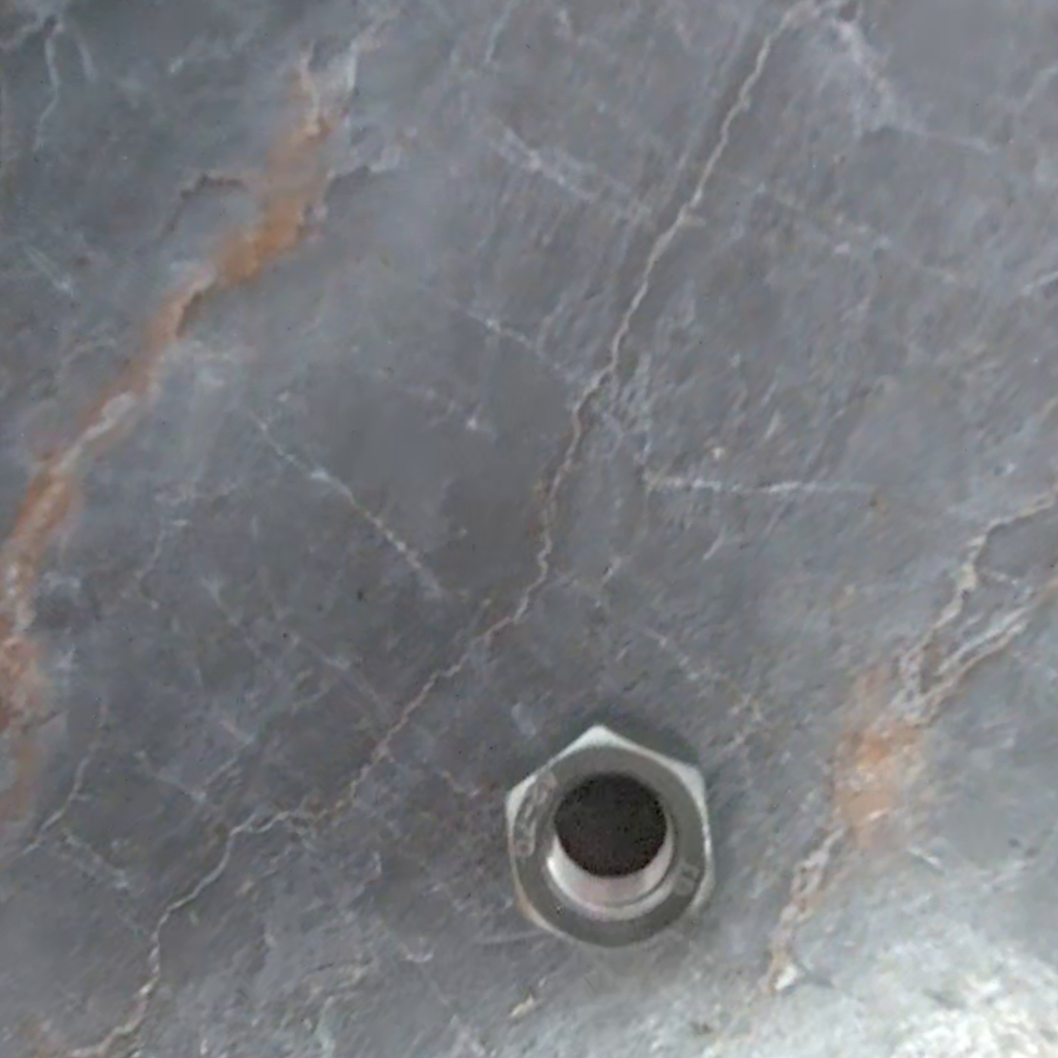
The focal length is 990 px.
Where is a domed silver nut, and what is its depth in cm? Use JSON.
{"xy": [607, 813], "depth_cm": 12.9}
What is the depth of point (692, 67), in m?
0.119
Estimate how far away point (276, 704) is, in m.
0.128
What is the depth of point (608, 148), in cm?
12.0
